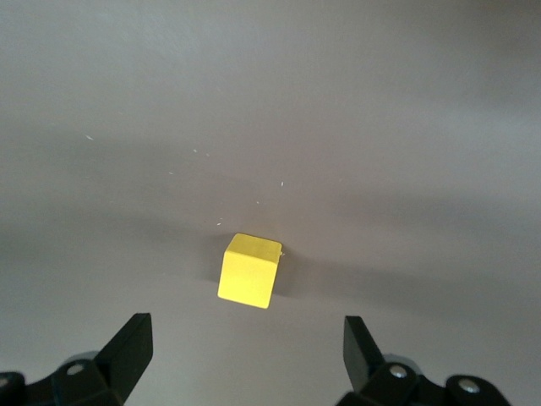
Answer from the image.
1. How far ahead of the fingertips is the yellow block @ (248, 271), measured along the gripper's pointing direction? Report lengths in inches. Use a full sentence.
The fingertips would come level with the yellow block @ (248, 271) after a forward move of 5.1 in.
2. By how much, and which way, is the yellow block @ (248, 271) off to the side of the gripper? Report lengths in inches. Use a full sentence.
The lateral offset of the yellow block @ (248, 271) from the gripper fingertips is 0.4 in to the left.
